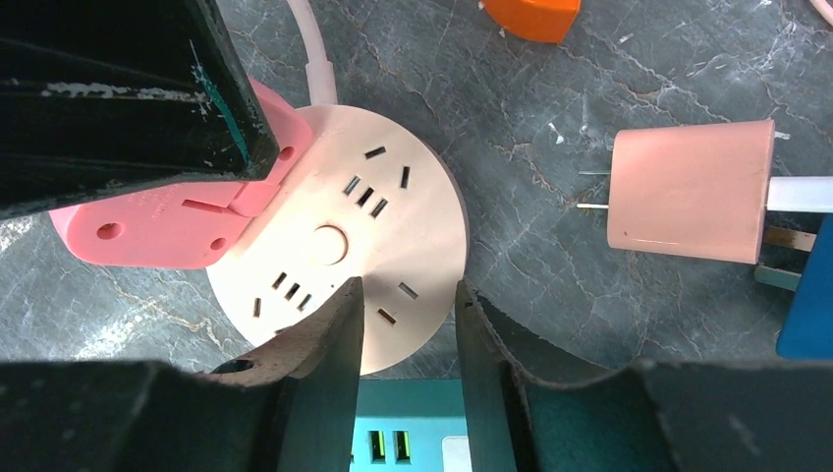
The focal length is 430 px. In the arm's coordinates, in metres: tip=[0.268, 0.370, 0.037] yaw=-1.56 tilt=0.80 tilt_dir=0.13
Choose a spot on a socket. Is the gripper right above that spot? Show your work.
Socket: pixel (362, 218)
Going straight down, the gripper lands at: (410, 284)
Offset right in the picture ≈ -0.018 m
Offset up in the picture ≈ 0.023 m
Picture right, in the arm's axes = (cos(yaw), sin(yaw)) = (cos(-1.56), sin(-1.56)) = (0.011, -1.000)
Picture up, in the arm's axes = (-sin(yaw), cos(yaw)) = (1.000, 0.011)
Move = offset right × picture right + offset up × picture up = -0.018 × (0.011, -1.000) + 0.023 × (1.000, 0.011) = (0.023, 0.018) m
Goal = tip + move = (0.268, 0.370) + (0.023, 0.018) = (0.291, 0.388) m
Length of the move = √(0.023² + 0.018²) = 0.029 m
Lined up (within 0.02 m)? 0.029 ≥ 0.02, so no
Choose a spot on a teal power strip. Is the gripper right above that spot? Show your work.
Teal power strip: pixel (409, 433)
Going straight down, the gripper lands at: (410, 284)
Offset right in the picture ≈ -0.001 m
Offset up in the picture ≈ -0.056 m
Picture right, in the arm's axes = (cos(yaw), sin(yaw)) = (cos(-1.56), sin(-1.56)) = (0.011, -1.000)
Picture up, in the arm's axes = (-sin(yaw), cos(yaw)) = (1.000, 0.011)
Move = offset right × picture right + offset up × picture up = -0.001 × (0.011, -1.000) + (-0.056) × (1.000, 0.011) = (-0.056, 0.000) m
Goal = tip + move = (0.268, 0.370) + (-0.056, 0.000) = (0.212, 0.370) m
Length of the move = √((-0.056)² + 0.000²) = 0.056 m
Lined up (within 0.02 m)? 0.056 ≥ 0.02, so no
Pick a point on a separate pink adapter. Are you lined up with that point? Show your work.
Separate pink adapter: pixel (169, 226)
Going straight down, the gripper lands at: (410, 284)
Offset right in the picture ≈ -0.068 m
Offset up in the picture ≈ 0.023 m
Picture right, in the arm's axes = (cos(yaw), sin(yaw)) = (cos(-1.56), sin(-1.56)) = (0.011, -1.000)
Picture up, in the arm's axes = (-sin(yaw), cos(yaw)) = (1.000, 0.011)
Move = offset right × picture right + offset up × picture up = -0.068 × (0.011, -1.000) + 0.023 × (1.000, 0.011) = (0.022, 0.068) m
Goal = tip + move = (0.268, 0.370) + (0.022, 0.068) = (0.290, 0.438) m
Length of the move = √(0.022² + 0.068²) = 0.071 m
Lined up (within 0.02 m)? 0.071 ≥ 0.02, so no
